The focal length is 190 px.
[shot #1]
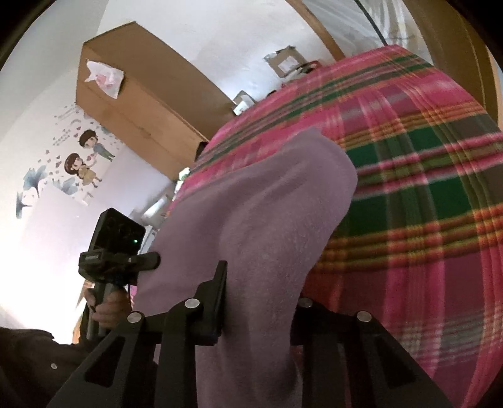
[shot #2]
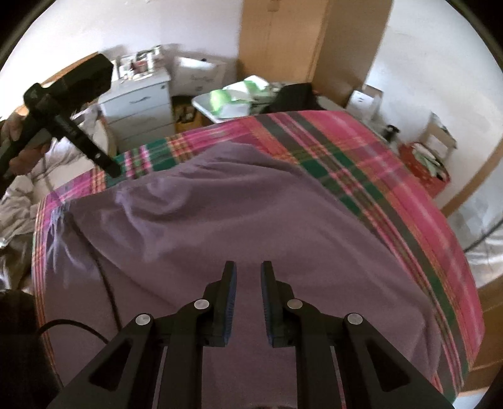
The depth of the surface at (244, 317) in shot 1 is 0.083 m.
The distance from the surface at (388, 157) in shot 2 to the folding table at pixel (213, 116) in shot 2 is 0.506 m.
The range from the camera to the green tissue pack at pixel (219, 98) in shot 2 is 0.518 m.
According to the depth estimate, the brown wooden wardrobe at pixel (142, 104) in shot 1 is 1.066 m from the camera.
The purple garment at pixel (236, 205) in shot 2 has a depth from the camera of 0.208 m.
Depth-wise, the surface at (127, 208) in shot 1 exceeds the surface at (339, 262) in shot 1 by 1.423 m.
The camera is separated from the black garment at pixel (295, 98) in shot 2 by 0.528 m.
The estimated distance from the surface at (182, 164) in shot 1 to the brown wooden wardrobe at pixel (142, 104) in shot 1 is 0.674 m.
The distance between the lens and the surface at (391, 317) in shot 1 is 0.092 m.
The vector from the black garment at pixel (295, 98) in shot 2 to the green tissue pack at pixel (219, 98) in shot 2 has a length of 0.237 m.
